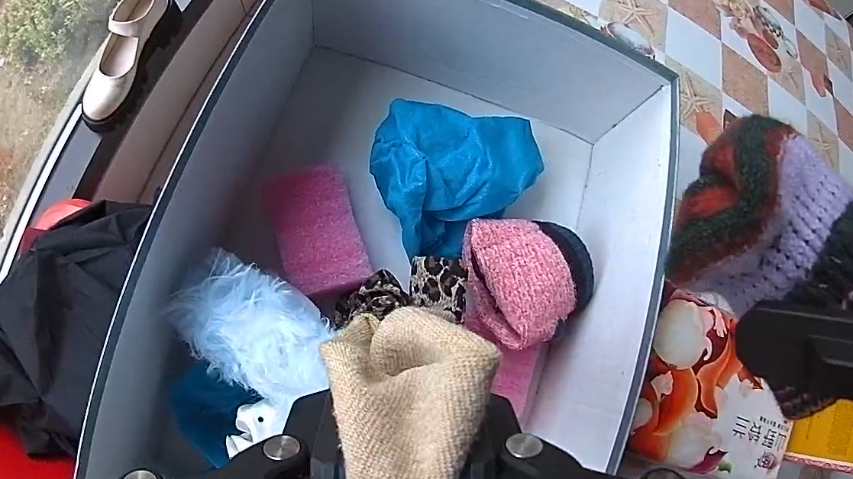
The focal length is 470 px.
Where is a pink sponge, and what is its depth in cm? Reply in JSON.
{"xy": [316, 223], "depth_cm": 24.2}
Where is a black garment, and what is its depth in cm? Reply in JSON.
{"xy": [53, 323], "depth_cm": 37.4}
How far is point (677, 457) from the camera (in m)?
0.198
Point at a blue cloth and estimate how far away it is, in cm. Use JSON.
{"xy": [450, 166], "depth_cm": 22.6}
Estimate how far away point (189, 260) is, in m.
0.200
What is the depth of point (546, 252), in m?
0.221
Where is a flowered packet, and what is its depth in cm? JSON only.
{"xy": [702, 391], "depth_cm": 20.3}
